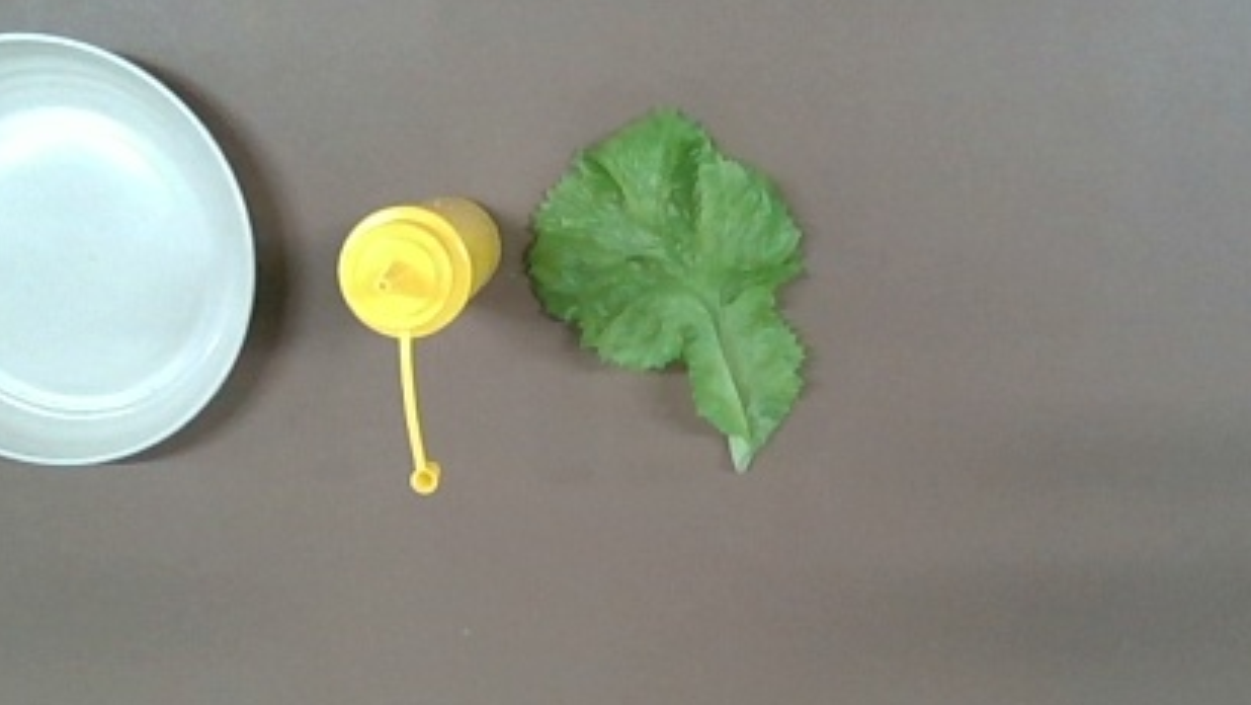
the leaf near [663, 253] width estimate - 13.9 centimeters
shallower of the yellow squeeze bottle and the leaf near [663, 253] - The yellow squeeze bottle
